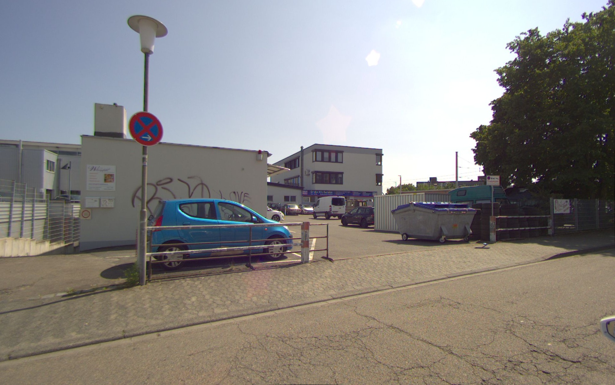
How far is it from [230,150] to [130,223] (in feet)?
13.4

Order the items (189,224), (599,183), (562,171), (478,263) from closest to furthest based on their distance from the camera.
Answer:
(189,224) < (478,263) < (562,171) < (599,183)

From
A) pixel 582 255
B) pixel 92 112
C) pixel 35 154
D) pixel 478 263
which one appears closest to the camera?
pixel 478 263

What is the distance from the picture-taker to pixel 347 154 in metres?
53.7

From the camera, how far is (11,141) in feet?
155

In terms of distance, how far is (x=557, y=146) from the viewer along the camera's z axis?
645 inches

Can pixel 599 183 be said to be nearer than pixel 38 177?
Yes

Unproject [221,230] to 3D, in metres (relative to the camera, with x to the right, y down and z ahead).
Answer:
(-1.97, 0.77, 7.04)

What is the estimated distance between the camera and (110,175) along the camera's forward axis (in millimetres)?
10291

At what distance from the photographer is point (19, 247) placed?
41.5ft

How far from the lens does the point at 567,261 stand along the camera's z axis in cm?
813

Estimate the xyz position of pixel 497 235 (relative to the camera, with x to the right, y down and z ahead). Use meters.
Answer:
(7.37, 1.51, 12.36)

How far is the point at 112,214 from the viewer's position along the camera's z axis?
33.8 ft

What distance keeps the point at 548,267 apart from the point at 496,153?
16.8m

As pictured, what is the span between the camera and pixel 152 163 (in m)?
10.8

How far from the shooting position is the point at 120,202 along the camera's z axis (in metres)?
10.4

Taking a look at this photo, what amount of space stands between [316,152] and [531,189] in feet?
119

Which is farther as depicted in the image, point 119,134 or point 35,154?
point 35,154

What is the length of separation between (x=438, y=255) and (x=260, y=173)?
6882 mm

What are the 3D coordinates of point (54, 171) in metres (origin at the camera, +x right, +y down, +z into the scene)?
(-36.31, -3.15, 44.93)

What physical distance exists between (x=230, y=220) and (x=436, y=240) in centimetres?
771

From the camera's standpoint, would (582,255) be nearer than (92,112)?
Yes

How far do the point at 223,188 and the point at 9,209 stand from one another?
823 centimetres
